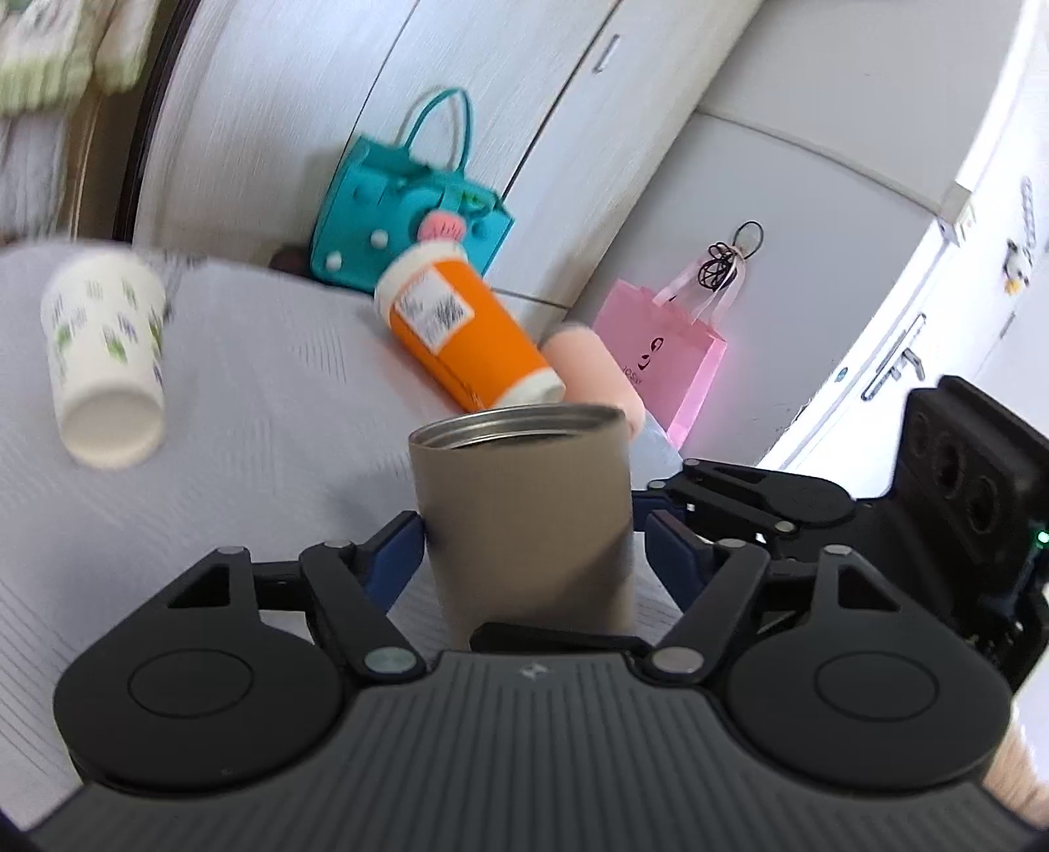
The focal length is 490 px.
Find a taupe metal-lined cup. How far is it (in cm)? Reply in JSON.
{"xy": [522, 495], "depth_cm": 12.6}
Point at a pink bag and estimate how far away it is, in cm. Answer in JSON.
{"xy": [672, 353], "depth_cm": 92.6}
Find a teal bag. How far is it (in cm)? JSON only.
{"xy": [380, 193], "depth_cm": 64.1}
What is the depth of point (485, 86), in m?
0.763
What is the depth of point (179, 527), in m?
0.159
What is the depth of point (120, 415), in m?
0.145
